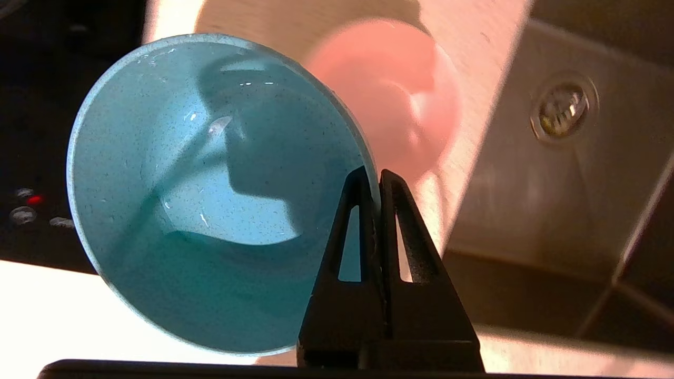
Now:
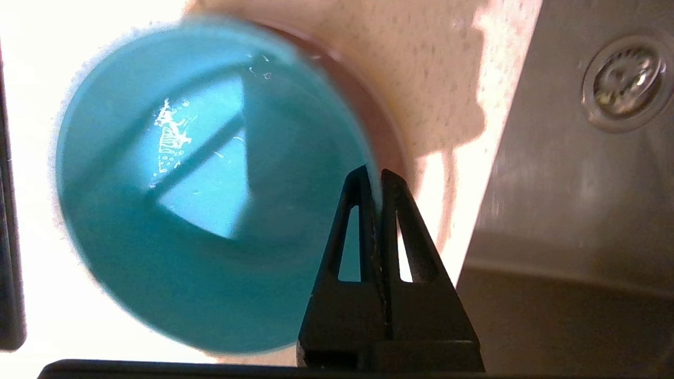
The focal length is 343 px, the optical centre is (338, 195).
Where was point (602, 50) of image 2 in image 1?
[545, 84]
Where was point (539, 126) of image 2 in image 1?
[499, 138]
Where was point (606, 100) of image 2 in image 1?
[548, 123]
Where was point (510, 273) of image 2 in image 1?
[473, 256]
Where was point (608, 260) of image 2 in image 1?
[547, 249]
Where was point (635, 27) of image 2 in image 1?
[567, 69]
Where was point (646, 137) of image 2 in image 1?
[575, 152]
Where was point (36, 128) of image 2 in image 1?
hidden
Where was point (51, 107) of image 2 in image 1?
hidden
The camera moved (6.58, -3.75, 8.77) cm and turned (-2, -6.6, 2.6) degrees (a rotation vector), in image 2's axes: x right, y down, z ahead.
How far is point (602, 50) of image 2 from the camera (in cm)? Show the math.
Same point in image 1: (545, 84)
Lens distortion: small
With the camera's turn undone = (545, 84) rotated by (2, 6.6, -2.6) degrees = (600, 50)
Parallax in x = 600 − 602 = -2 px, too small to triangulate
Estimated depth ≈ 42.0 cm
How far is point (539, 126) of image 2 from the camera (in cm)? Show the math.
Same point in image 1: (499, 138)
Lens distortion: small
With the camera's turn undone = (499, 138) rotated by (2, 6.6, -2.6) degrees = (548, 113)
Parallax in y = 113 − 126 = -13 px
Pixels from centre = 113 − 195 = -82 px
Depth = (focal length × move down − pixels from centre × move ahead) / parallax = (343 × (-3.75) − (-82) × 8.77) / (-13) = (-1286.25 − (-719.14)) / (-13) = -567.11 / (-13) = 43.6 cm
